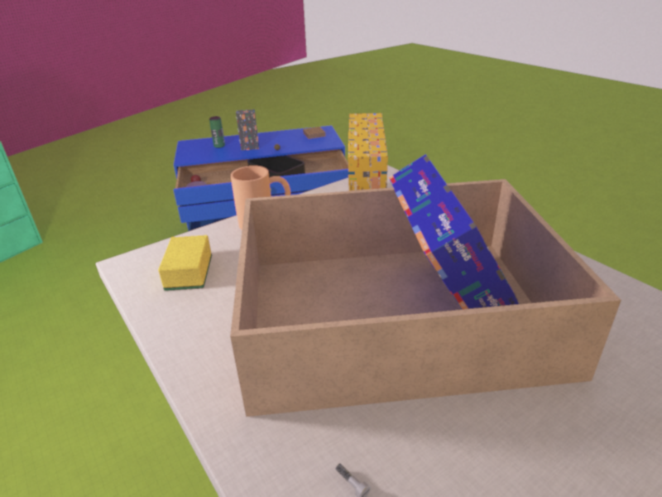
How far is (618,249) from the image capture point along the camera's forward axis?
2.144 metres

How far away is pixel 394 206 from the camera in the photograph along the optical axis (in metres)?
0.750

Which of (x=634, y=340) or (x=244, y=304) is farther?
(x=634, y=340)

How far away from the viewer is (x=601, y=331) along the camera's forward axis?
52.3cm

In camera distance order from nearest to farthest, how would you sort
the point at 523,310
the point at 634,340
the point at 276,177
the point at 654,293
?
the point at 523,310 → the point at 634,340 → the point at 654,293 → the point at 276,177

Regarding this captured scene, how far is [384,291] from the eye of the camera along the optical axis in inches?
28.21

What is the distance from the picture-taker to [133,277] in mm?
775

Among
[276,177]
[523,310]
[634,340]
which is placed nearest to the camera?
[523,310]

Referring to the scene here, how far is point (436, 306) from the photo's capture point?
682 mm

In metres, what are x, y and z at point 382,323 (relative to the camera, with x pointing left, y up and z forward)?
(-0.052, -0.075, 0.486)

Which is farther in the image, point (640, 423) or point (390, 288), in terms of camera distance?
point (390, 288)

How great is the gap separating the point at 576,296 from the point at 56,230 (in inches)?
99.92

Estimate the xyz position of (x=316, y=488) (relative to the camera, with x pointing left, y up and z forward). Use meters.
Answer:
(0.014, -0.230, 0.467)

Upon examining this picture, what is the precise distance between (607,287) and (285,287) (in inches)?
16.64

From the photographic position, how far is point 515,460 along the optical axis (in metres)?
0.485

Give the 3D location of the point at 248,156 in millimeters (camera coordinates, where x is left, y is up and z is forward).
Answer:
(359, 403, 2121)

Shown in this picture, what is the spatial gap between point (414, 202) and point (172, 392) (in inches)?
14.53

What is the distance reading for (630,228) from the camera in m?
2.292

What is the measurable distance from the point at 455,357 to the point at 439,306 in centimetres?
16.7

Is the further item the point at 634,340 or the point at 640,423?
the point at 634,340

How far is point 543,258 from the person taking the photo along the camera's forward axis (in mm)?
639

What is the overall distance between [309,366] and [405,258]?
0.330m

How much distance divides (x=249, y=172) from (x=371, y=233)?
265mm
